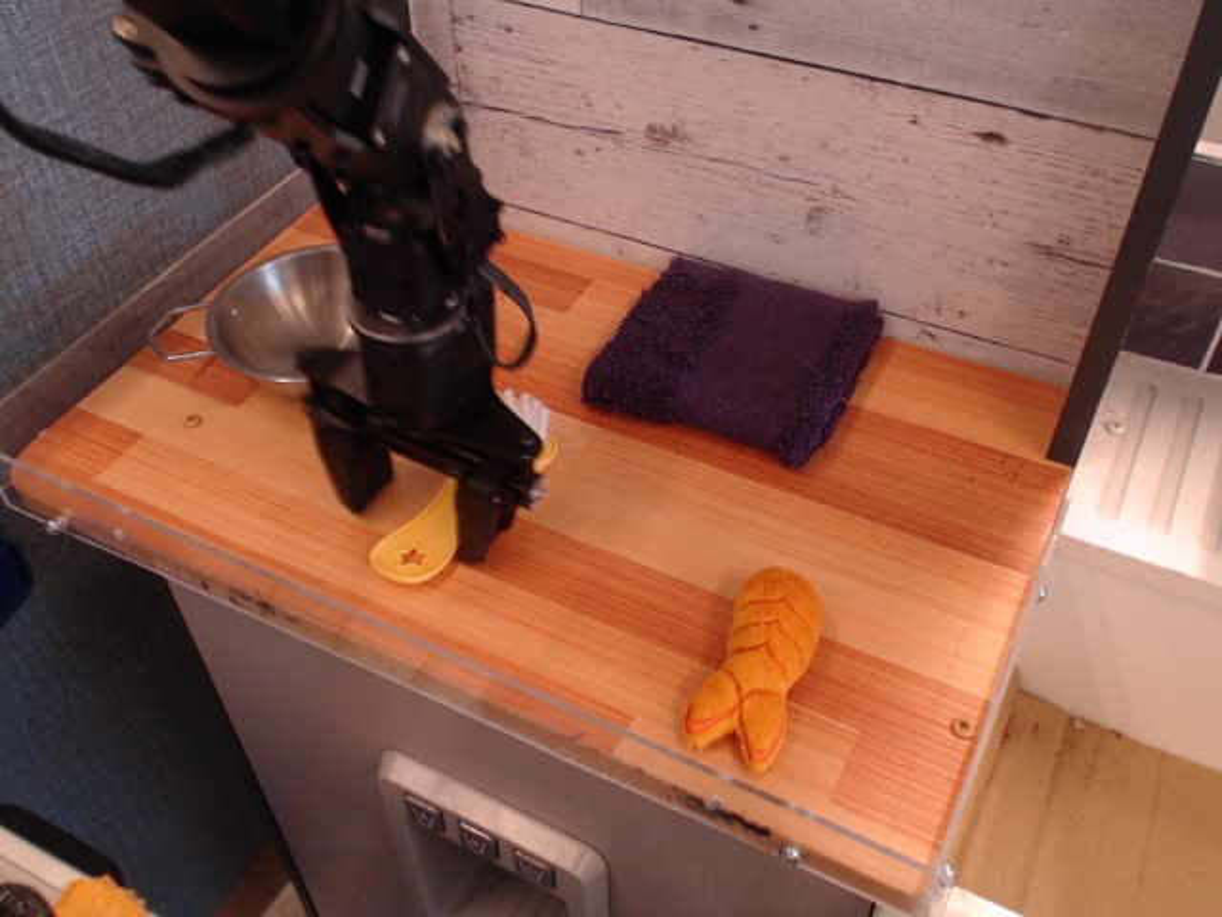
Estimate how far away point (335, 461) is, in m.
0.446
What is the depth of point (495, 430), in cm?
40.8
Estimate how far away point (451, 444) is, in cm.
42.8
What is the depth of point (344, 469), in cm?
44.6
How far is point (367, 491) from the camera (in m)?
0.465
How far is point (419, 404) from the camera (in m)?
0.401
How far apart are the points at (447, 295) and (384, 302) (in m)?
0.021
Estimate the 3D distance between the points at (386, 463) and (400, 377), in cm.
8.1
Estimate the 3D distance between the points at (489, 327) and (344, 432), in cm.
6.9
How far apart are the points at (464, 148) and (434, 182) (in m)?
0.019
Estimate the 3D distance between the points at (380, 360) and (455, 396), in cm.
3.2
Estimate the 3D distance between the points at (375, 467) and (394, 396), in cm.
6.5
